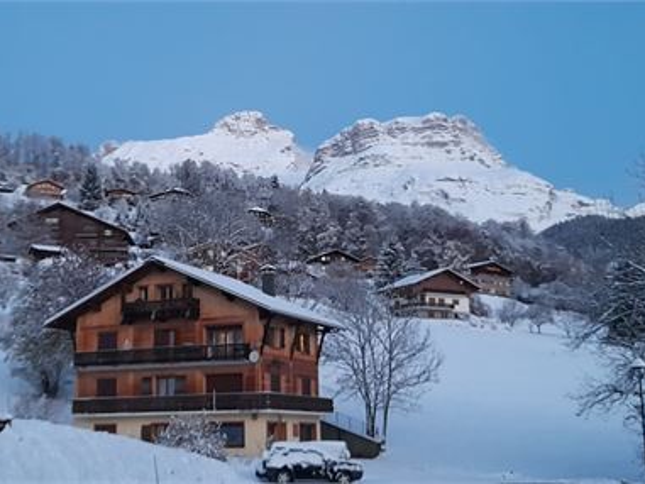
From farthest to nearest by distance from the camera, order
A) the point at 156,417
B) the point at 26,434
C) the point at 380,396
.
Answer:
the point at 380,396, the point at 156,417, the point at 26,434

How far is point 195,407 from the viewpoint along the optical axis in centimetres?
4143

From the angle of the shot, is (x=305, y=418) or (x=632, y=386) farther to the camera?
(x=305, y=418)

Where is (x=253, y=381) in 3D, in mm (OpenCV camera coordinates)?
(-3004, 6037, 41673)

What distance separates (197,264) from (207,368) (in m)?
24.7

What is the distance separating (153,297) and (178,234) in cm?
3308

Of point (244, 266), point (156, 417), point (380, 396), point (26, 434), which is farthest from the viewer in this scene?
point (244, 266)

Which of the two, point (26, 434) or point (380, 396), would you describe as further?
point (380, 396)

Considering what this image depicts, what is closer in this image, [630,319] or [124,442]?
[124,442]

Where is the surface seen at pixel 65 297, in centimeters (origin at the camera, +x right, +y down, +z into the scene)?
(-1387, 297, 5132)

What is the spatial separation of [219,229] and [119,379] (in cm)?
3067

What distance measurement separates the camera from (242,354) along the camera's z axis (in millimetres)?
41673

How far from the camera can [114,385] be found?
43524 millimetres

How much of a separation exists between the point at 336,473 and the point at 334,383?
2794cm

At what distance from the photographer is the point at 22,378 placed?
51098mm

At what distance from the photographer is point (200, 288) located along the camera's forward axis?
142ft

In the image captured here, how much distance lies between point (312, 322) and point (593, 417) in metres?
19.5

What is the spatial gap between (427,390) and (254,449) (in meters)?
19.8

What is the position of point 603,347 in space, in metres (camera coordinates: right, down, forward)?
(10.58, 4.00, 37.39)

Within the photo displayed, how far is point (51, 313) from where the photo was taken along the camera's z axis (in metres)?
49.8

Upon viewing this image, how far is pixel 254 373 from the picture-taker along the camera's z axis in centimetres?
4177

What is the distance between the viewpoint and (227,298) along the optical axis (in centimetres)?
4290

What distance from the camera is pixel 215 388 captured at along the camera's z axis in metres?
42.3
